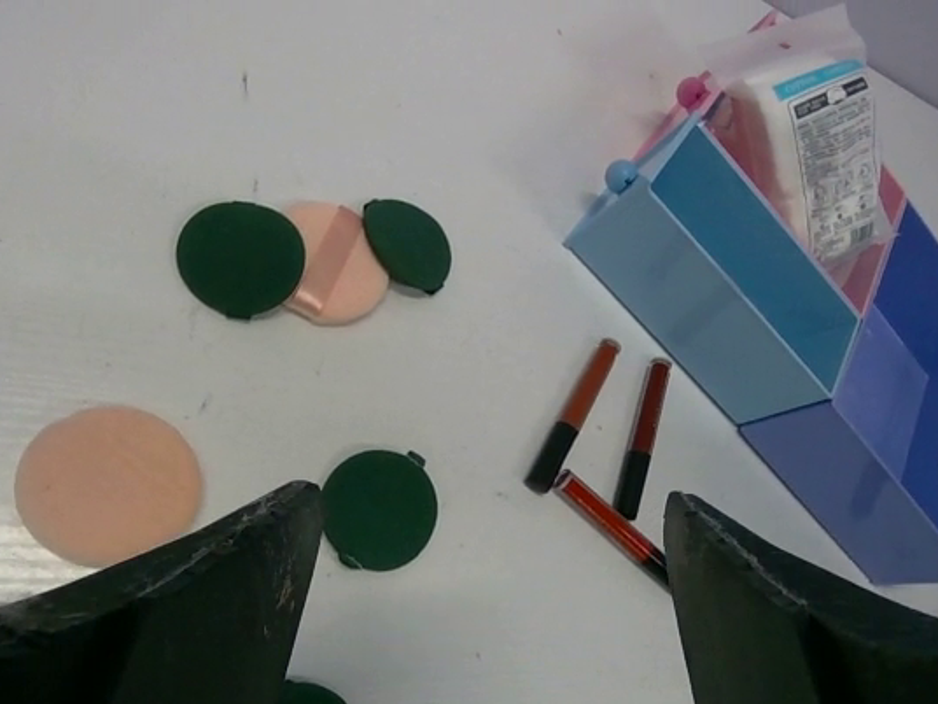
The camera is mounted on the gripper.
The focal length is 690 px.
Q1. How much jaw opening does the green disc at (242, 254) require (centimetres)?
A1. About 5.1 centimeters.

